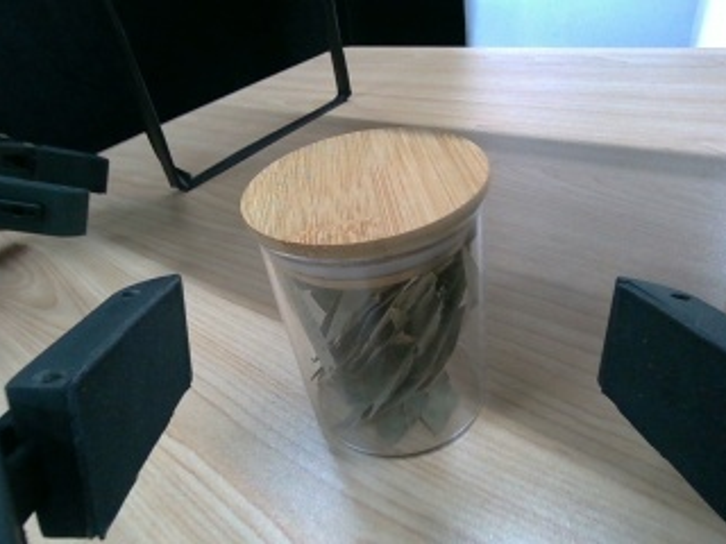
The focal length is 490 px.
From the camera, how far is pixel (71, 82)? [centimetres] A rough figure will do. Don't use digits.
One hundred seven centimetres
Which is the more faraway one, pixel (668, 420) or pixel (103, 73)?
Pixel (103, 73)
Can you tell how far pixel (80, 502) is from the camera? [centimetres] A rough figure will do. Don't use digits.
Six centimetres
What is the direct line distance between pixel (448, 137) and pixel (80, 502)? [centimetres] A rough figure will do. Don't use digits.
Twelve centimetres
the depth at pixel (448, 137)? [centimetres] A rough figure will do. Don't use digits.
Fifteen centimetres
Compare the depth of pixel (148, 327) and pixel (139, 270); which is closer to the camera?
Pixel (148, 327)
